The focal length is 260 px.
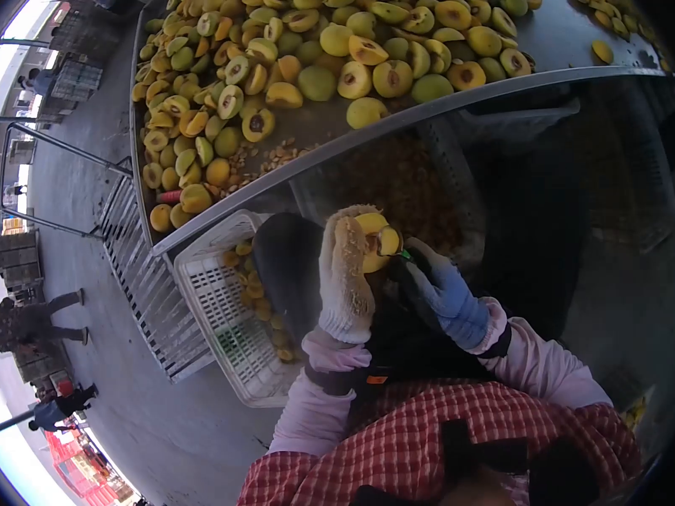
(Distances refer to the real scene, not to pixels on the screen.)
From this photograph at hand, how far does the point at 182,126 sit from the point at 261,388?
2.575 feet

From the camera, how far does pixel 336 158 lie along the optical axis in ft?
2.586

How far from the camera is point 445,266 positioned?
0.258 metres

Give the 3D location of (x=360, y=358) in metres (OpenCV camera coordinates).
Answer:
(0.027, 0.124, 0.289)

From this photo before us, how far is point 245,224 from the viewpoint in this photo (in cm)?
67.5

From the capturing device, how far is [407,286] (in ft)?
0.849

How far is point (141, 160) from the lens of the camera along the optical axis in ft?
1.488

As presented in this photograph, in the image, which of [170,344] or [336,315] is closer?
[336,315]

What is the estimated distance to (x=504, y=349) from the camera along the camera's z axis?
0.239 metres

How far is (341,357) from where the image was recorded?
275mm

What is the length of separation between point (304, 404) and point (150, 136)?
1.946ft

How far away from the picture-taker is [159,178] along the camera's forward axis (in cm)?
46.1

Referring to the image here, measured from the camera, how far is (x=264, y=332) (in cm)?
93.9

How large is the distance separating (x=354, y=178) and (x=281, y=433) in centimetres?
68.5

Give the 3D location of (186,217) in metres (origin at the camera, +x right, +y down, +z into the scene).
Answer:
(-0.287, -0.068, 0.433)

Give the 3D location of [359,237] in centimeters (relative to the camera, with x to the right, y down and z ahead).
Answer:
(2.0, -1.4, 23.9)

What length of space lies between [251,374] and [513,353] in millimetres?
774

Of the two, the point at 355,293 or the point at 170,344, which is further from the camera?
the point at 170,344

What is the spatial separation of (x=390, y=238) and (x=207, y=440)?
6.152 ft

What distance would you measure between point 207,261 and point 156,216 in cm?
37.1
